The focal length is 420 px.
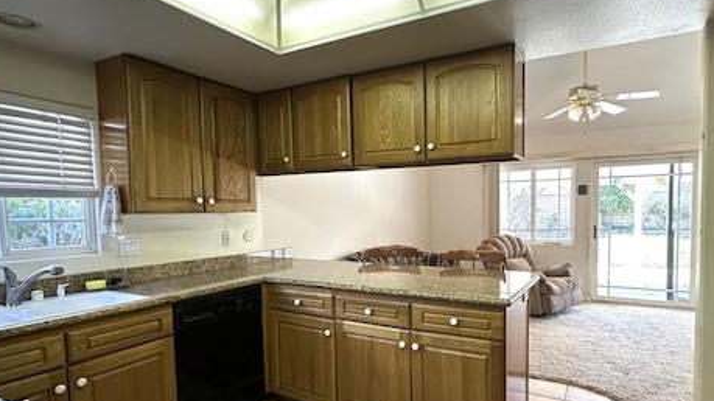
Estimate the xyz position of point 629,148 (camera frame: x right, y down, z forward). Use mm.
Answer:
(3497, -666, 5041)

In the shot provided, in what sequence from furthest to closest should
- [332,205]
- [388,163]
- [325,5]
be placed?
1. [332,205]
2. [388,163]
3. [325,5]

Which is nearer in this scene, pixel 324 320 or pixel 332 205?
pixel 324 320

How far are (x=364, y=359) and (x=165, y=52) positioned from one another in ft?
6.65

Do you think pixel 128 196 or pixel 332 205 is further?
pixel 332 205

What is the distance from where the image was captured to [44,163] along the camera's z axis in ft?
8.09

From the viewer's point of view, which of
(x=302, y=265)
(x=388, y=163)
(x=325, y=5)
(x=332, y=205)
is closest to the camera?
(x=325, y=5)

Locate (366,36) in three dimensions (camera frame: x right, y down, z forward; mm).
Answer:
(63, -815, 2173)

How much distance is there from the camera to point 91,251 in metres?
2.64

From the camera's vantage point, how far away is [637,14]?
1.81m

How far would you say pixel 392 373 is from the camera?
2.25m

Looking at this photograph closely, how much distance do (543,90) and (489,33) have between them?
2721 mm

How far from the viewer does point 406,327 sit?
2.18 meters

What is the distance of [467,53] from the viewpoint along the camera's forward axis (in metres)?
2.32

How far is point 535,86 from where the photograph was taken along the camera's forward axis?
14.1ft

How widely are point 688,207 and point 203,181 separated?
17.9ft

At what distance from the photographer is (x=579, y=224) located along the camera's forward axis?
18.0 feet

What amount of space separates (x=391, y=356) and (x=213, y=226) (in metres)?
1.70

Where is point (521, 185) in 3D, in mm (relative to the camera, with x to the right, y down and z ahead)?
(2509, -215, 6088)

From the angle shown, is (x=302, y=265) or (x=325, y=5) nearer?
(x=325, y=5)

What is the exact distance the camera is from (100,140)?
2673mm

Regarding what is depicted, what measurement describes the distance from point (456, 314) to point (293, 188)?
89.1 inches

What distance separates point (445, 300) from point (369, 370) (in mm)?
663
